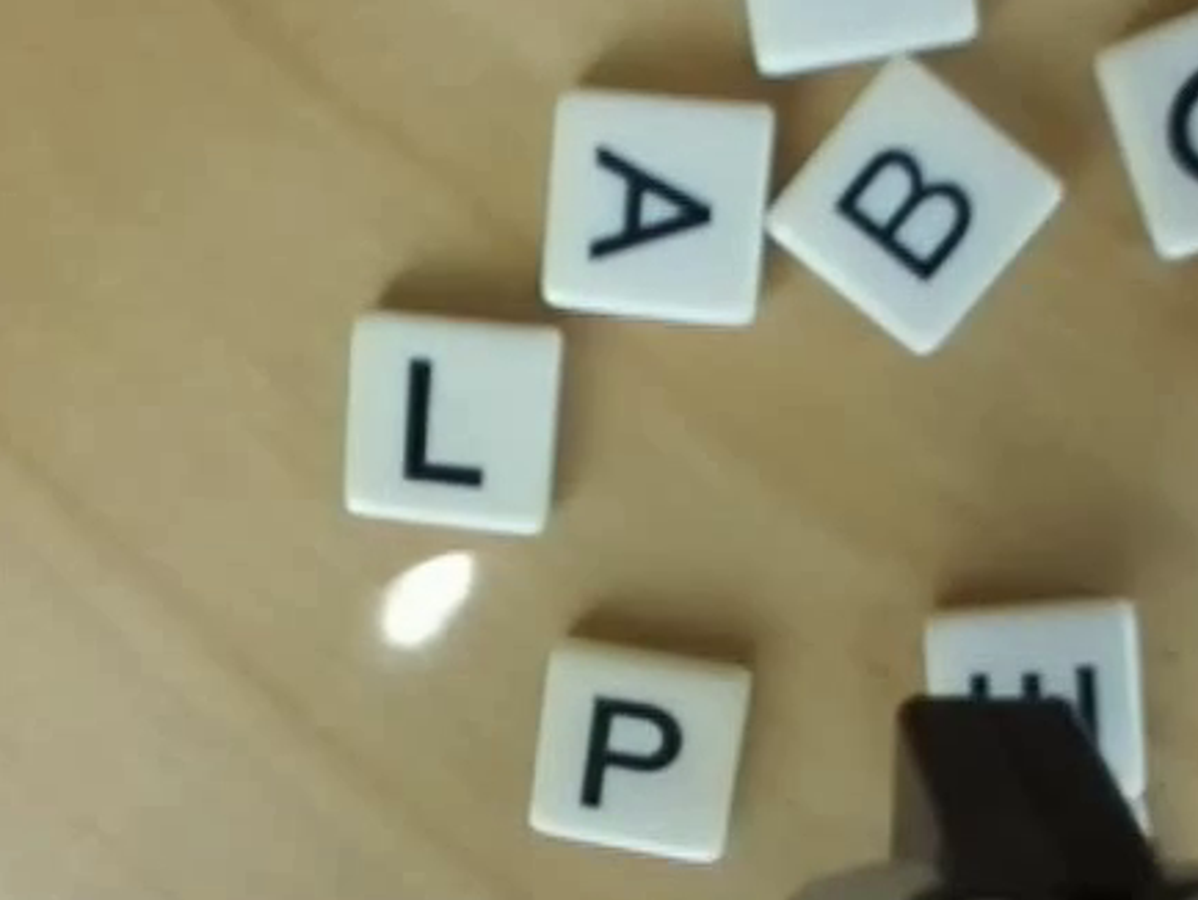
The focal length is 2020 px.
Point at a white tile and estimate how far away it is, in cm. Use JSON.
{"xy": [912, 208], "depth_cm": 17.3}
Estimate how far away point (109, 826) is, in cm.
20.1
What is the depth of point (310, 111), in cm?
18.0
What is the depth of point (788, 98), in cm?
17.4
